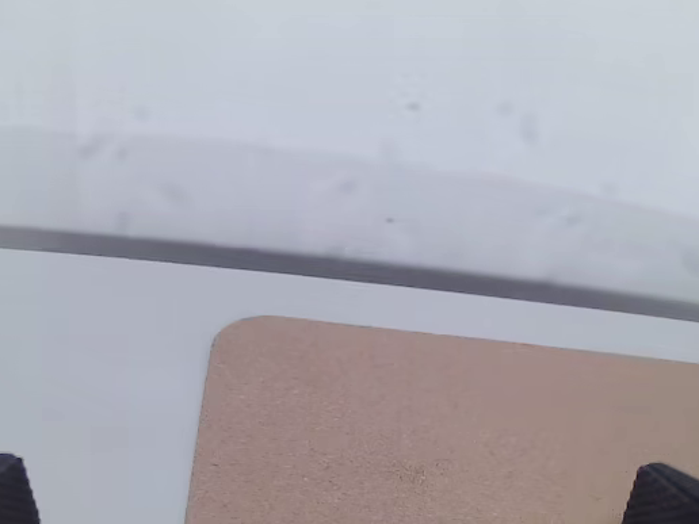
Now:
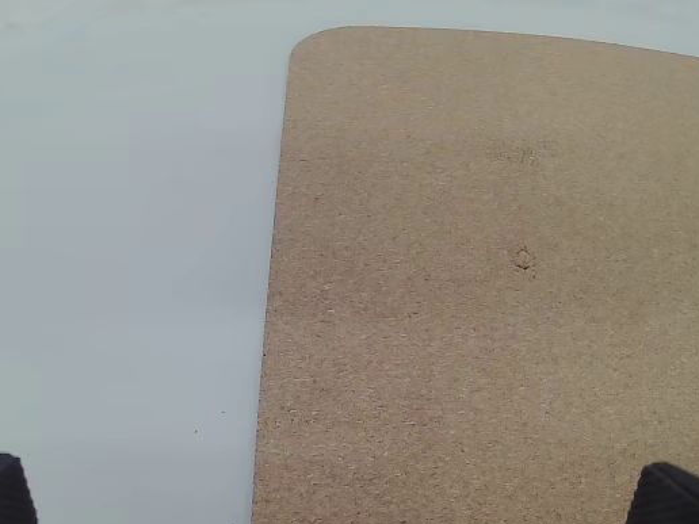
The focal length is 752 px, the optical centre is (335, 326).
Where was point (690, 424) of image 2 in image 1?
out of view
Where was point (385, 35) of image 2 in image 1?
[303, 331]
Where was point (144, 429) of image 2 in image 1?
out of view
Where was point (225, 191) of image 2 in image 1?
[143, 486]
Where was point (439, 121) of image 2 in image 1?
[342, 434]
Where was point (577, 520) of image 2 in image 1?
out of view
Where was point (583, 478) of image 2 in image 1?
out of view
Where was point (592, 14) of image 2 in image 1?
[508, 308]
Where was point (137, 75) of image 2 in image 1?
[70, 340]
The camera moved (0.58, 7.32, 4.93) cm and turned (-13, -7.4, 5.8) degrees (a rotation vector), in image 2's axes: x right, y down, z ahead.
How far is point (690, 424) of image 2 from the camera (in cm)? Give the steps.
Same point in image 1: out of view, so can't triangulate
Estimated depth ≈ 30.2 cm
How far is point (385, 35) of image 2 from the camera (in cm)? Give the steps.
Same point in image 1: (303, 331)
Lens distortion: too large to triangulate
Estimated depth ≈ 44.3 cm
